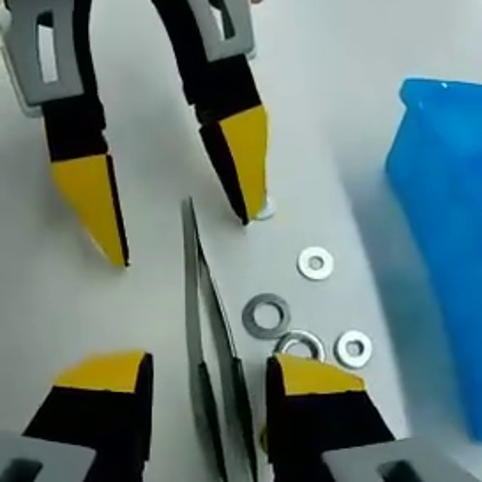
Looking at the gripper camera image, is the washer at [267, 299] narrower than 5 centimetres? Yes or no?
Yes.
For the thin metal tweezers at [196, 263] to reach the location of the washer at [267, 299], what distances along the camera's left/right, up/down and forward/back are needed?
2.8 centimetres right, 1.3 centimetres down and 1.1 centimetres back.
